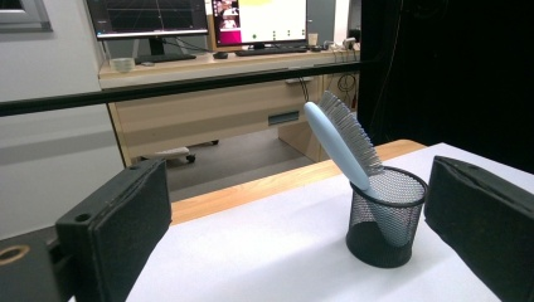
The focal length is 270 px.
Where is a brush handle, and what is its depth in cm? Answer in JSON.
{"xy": [325, 131], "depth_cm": 26.4}
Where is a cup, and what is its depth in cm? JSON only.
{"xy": [386, 213], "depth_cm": 30.2}
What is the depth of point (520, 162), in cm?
112.8
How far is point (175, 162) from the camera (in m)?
2.004
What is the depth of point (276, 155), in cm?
205.9
